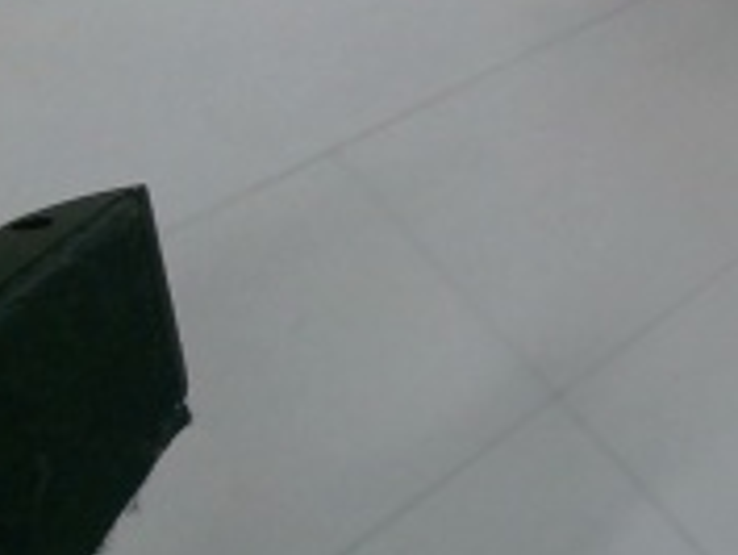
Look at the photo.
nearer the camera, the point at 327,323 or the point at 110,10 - the point at 327,323
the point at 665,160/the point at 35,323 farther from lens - the point at 665,160
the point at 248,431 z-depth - 0.202 metres
